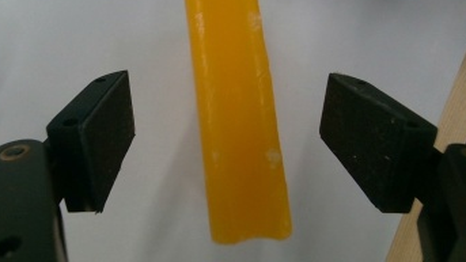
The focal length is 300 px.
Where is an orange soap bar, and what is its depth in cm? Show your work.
Position in the image: (246, 192)
Opposite edges: (198, 105), (272, 97)
Size in the image = sqrt((272 - 198)^2 + (105 - 97)^2) = 74 px
Actual size ≈ 2.8 cm
Distance from the camera = focal length * actual size / size in the image = 300 * 2.8 / 74 = 11.4 cm
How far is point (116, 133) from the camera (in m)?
0.09
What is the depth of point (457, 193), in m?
0.06
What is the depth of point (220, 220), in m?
0.10
